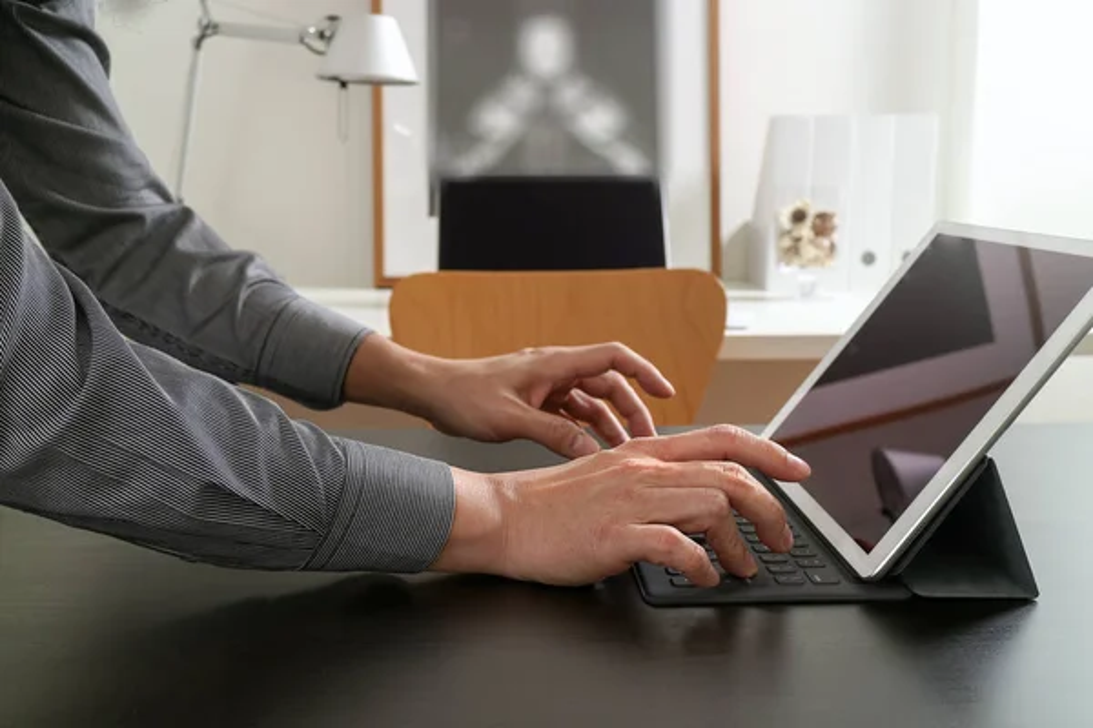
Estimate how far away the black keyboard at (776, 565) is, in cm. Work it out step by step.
Edge pixels: (663, 571), (835, 568)
Actual size ≈ 9.0 cm
Size in pixels = √((835 − 663)² + (571 − 568)²) = 172 px
Focal length ≈ 1270 px
Distance from the camera = focal length × actual size / size in pixels = 1270 × 9.0 / 172 = 66.5 cm
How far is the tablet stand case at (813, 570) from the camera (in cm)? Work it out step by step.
Edge pixels: (634, 570), (1030, 562)
Actual size ≈ 19.8 cm
Size in pixels = √((1030 − 634)² + (570 − 562)²) = 396 px
Distance from the camera = focal length × actual size / size in pixels = 1270 × 19.8 / 396 = 63.5 cm
